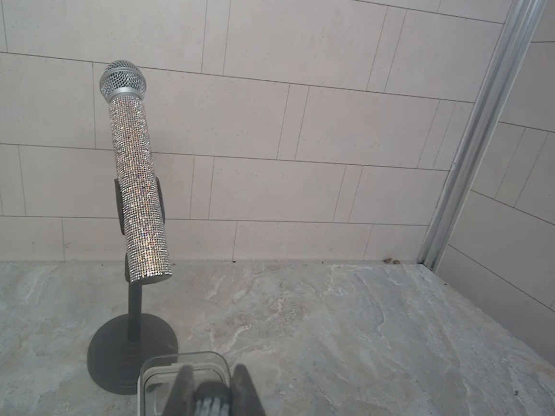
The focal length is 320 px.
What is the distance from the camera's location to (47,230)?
1.626 ft

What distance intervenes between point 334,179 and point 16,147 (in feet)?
1.853

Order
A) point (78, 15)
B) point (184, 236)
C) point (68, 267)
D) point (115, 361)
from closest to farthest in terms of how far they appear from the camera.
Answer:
point (115, 361), point (78, 15), point (68, 267), point (184, 236)

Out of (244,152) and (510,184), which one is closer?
(244,152)

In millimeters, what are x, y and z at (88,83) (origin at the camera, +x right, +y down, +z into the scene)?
(-292, -180, 440)

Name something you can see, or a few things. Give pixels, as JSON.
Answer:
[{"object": "toothbrush holder", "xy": [179, 356]}]

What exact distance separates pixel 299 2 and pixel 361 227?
425 millimetres

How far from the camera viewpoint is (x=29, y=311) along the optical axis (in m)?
0.399

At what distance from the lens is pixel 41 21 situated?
39.0cm

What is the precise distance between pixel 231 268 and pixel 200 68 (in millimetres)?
333

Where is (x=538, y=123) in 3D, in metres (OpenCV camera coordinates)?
(0.417, -0.133, 0.624)

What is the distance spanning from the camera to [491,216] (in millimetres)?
690

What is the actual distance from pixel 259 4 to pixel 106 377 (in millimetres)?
522

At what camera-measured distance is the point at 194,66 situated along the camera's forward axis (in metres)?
0.487

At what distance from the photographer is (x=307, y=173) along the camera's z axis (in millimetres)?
632

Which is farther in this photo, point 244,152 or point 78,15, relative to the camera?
point 244,152

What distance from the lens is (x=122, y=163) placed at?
0.284 meters

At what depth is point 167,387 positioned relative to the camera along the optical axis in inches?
10.77
